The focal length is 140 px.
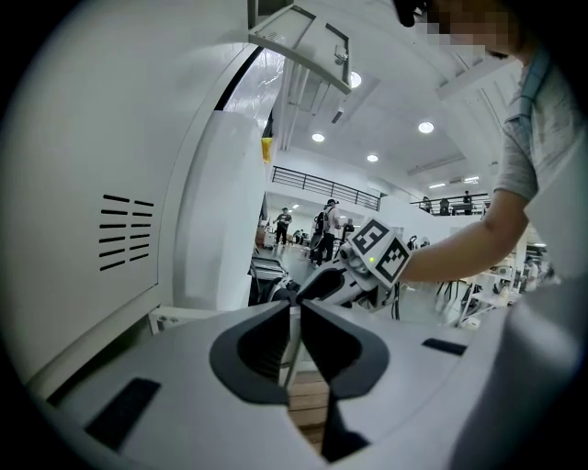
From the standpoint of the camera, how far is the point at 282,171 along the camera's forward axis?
4940mm

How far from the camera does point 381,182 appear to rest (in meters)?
5.47

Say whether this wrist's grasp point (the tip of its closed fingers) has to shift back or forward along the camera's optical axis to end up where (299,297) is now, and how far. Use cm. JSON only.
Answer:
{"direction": "forward", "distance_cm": 12.2}

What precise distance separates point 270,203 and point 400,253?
5.35m

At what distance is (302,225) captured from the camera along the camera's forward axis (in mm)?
5460

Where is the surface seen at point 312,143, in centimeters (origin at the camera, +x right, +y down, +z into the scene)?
(63.9, -325.8, 435.1)

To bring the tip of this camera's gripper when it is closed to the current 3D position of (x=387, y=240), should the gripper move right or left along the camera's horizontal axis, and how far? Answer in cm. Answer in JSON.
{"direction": "right", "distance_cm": 10.9}

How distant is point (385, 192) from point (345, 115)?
12.737 ft

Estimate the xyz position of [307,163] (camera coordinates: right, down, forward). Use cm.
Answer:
(48.6, -277.8, 498.8)

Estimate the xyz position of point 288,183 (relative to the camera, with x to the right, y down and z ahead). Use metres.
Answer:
(-0.222, -2.007, 5.091)

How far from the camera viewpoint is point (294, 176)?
5.06m

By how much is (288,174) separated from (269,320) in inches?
215.15

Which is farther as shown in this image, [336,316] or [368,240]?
[368,240]

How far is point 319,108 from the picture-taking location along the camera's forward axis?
2.98 meters

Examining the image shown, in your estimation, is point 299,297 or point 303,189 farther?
point 303,189

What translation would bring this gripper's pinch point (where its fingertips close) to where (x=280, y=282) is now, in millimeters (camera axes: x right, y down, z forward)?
(-112, 294, 880)

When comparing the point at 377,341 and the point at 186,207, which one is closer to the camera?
the point at 377,341

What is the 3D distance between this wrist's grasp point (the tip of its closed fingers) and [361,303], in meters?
0.15

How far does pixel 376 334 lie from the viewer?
2.10 inches

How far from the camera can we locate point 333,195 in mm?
5407

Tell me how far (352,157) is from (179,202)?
5.92m

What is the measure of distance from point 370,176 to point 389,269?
6.68m

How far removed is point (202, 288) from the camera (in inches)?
9.47

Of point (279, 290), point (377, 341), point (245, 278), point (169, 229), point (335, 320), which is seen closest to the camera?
point (377, 341)

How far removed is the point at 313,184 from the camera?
17.096 ft

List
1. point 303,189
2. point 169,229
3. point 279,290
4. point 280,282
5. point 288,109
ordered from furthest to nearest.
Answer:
point 303,189 → point 288,109 → point 280,282 → point 279,290 → point 169,229

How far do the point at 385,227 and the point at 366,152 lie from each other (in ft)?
18.83
